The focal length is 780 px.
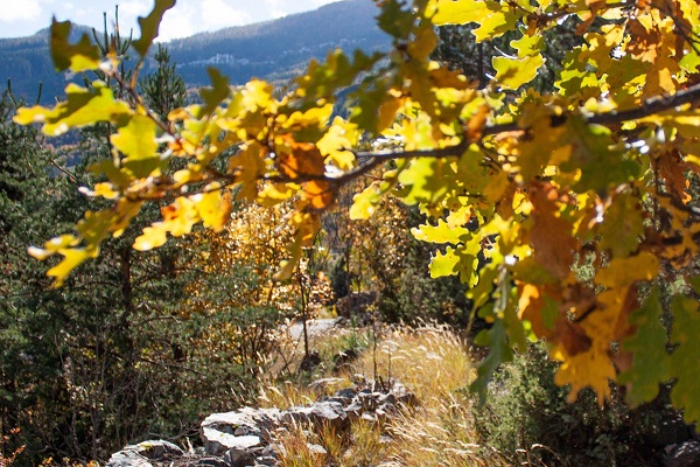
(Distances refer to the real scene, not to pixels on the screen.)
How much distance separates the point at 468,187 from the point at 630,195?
1.34 ft

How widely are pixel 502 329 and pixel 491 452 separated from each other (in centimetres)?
345

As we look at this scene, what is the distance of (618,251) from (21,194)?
33.7 ft

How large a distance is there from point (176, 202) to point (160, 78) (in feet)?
22.2

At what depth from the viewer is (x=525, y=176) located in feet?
3.31

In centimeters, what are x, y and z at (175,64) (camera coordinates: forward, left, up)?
(774, 163, 158)

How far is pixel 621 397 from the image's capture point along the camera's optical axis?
387cm

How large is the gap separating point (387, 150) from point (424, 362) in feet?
19.4

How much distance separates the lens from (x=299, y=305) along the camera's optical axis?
9282 millimetres

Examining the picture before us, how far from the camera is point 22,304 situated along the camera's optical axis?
7.10m

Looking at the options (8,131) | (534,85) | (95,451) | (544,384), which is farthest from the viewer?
(8,131)

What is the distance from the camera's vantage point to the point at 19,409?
7727 millimetres

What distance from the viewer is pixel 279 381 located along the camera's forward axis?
8.03 metres

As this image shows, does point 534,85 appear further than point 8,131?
No

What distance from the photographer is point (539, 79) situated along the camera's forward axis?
27.2 ft

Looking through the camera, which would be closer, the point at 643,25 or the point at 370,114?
the point at 370,114

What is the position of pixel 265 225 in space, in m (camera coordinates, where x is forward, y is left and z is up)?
(8.59, 0.89, 0.07)

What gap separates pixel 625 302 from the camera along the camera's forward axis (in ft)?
3.62

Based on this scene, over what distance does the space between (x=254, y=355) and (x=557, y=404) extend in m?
5.23

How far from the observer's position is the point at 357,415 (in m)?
5.78

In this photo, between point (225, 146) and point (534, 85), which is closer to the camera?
point (225, 146)

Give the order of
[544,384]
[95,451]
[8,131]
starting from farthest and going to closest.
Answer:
[8,131]
[95,451]
[544,384]

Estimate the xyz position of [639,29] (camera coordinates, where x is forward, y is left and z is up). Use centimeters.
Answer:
(142, -54, 38)
